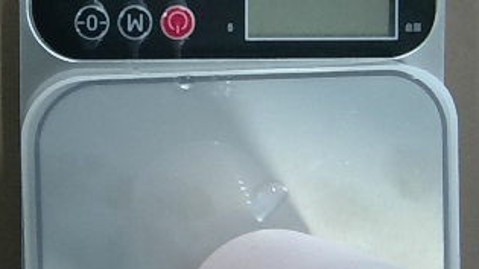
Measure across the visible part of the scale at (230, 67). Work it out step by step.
Real span ≈ 14.4 cm
Opposite edges: (21, 162), (456, 155)
Apparent span = sqrt((456 - 21)^2 + (162 - 155)^2) = 435 px
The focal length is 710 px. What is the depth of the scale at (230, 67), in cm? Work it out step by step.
Distance = focal length * real span / apparent span = 710 * 14.4 / 435 = 23.5 cm
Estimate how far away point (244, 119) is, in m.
0.227
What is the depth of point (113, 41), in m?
0.238
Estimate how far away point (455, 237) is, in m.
0.238
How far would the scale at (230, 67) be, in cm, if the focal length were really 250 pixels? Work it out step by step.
Distance = focal length * real span / apparent span = 250 * 14.4 / 435 = 8.3 cm
